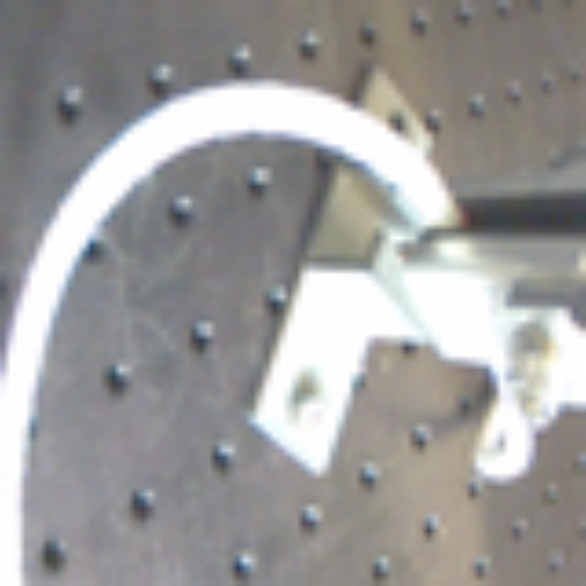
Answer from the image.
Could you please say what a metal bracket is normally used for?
Holding or supporting parts
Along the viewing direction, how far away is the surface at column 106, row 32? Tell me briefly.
17.3 cm.
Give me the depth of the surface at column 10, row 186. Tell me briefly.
Roughly 15.9 cm.
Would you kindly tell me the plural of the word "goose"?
Geese
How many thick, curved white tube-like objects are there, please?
There is one.
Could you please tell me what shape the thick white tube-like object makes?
It bends over in a smooth arch.
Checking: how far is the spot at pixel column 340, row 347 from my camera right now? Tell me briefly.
It's roughly 21.8 cm from the lens.
